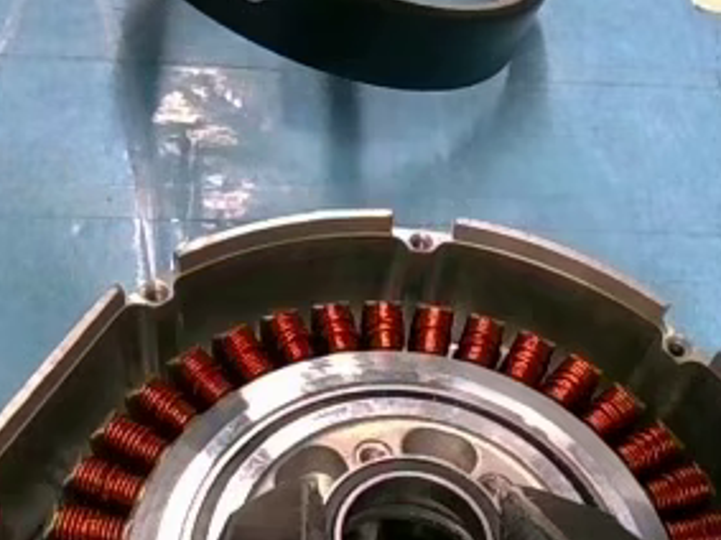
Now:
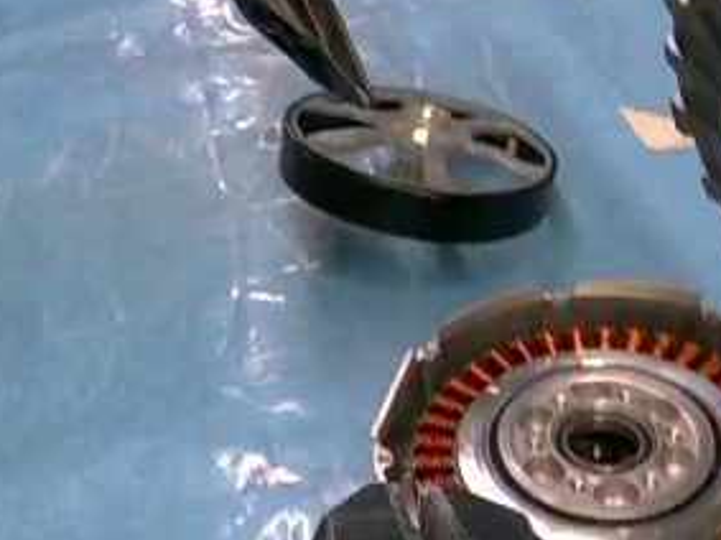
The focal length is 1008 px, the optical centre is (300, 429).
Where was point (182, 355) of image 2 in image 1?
out of view
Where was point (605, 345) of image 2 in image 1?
[475, 351]
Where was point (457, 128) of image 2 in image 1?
out of view
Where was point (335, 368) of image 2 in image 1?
[80, 231]
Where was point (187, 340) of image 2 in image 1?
out of view
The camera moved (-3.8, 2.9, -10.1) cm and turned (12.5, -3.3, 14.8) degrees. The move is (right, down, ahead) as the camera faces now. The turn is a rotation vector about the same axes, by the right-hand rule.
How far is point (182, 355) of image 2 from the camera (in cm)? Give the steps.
In image 1: out of view, so can't triangulate
Depth by eye ~ 28.0 cm
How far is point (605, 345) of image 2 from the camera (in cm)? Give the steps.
In image 1: (475, 351)
Lens distortion: small
Corrected for the turn = (475, 351) rotated by (-12.5, 3.3, -14.8) degrees = (538, 519)
Parallax in y = 519 - 345 = 174 px
Pixels from centre = 519 - 429 = 90 px
Depth = (focal length * move down - pixels from centre * move ahead) / parallax = (1008 * 2.9 - 90 * (-10.1)) / 174 = (2923.2 - (-909)) / 174 = 3832.2 / 174 = 22.0 cm
